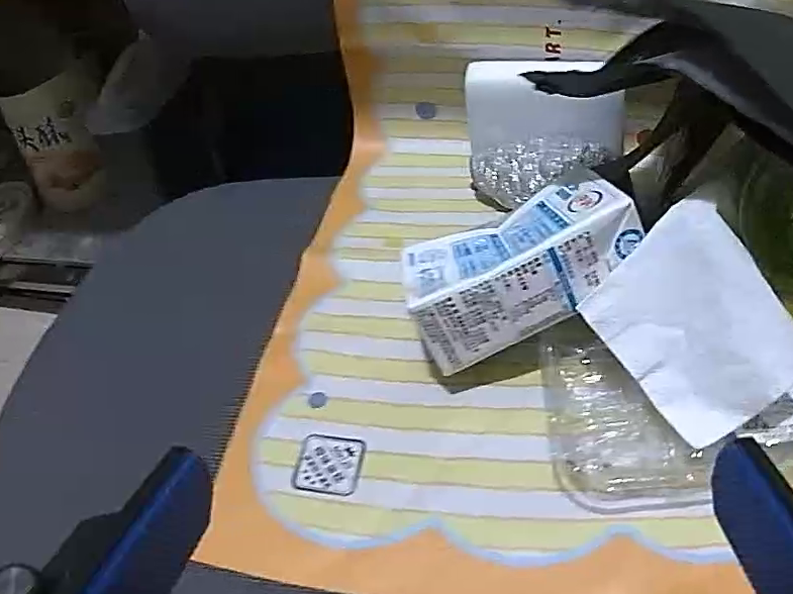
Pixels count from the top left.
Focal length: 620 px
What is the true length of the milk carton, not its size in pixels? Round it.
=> About 0.11 m
